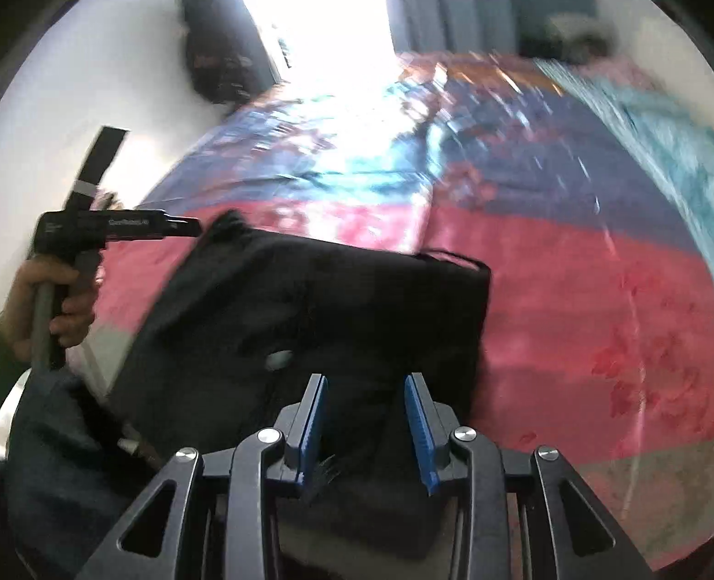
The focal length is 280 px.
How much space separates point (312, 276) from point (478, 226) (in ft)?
0.641

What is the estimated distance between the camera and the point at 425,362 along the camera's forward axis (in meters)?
0.151

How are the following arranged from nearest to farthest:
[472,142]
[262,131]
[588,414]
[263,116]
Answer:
1. [588,414]
2. [472,142]
3. [262,131]
4. [263,116]

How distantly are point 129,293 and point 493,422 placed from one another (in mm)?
534

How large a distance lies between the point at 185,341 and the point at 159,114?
2415 millimetres

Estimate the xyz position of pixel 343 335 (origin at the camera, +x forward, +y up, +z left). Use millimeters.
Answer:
(163, -26, 8)

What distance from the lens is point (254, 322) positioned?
0.593ft

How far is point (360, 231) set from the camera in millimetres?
309

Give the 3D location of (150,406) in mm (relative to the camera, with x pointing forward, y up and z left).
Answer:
(178, -96, 179)

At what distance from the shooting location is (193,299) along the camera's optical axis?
20.5cm

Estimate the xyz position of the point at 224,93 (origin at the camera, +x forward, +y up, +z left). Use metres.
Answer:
(1.782, 1.707, 1.130)

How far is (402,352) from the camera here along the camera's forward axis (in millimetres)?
157

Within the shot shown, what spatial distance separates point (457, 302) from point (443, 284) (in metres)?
0.015

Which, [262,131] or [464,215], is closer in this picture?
[464,215]

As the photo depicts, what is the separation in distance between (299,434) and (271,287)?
0.434 ft

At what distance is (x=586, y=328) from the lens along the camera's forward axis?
7.05 inches

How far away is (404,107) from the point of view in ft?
1.722

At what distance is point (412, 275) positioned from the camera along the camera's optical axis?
0.177 metres

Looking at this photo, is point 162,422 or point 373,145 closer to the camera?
point 162,422

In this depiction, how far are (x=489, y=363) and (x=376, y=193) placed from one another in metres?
0.250

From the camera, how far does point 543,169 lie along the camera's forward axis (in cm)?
32.3

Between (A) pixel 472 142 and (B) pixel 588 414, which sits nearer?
(B) pixel 588 414

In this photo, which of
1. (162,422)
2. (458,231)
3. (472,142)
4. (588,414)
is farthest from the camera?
(472,142)
